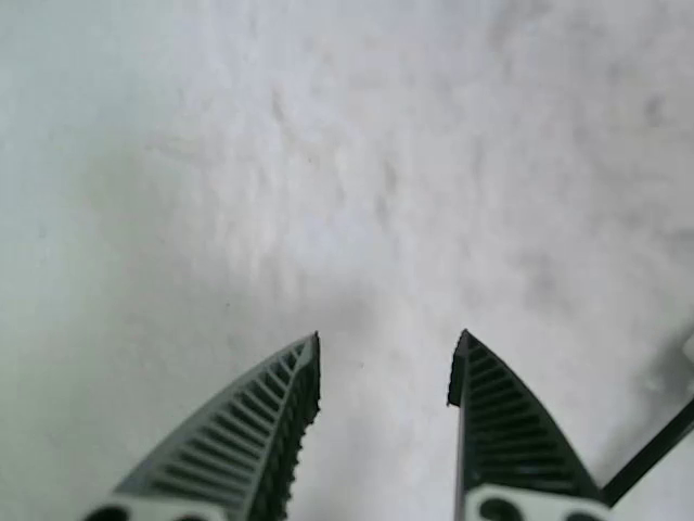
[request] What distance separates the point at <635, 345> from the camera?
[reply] 143 mm.
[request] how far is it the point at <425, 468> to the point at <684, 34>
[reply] 150 mm.
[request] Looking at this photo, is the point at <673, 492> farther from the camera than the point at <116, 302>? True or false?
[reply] False.
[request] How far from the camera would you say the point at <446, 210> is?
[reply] 153 mm.
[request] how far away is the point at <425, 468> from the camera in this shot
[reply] 150 mm.
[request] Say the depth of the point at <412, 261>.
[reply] 154 mm.
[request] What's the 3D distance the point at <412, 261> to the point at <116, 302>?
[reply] 101 mm.
